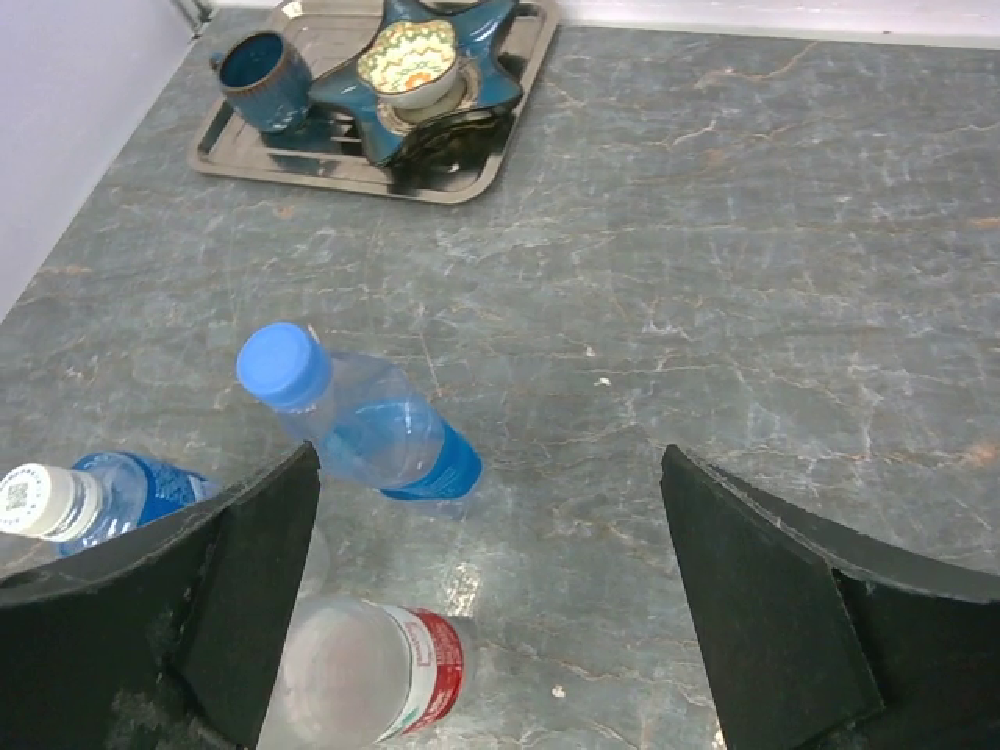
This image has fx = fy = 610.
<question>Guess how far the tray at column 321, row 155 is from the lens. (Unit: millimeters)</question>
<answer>598 millimeters</answer>
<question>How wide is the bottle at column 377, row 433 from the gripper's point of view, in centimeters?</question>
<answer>5.9 centimeters</answer>
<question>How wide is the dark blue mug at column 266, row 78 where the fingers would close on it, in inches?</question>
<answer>3.2 inches</answer>
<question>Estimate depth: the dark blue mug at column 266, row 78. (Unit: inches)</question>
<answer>22.4 inches</answer>
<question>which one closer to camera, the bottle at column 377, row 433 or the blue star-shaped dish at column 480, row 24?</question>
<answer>the bottle</answer>
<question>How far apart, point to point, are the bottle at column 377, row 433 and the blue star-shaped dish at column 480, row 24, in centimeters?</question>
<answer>45.0 centimeters</answer>
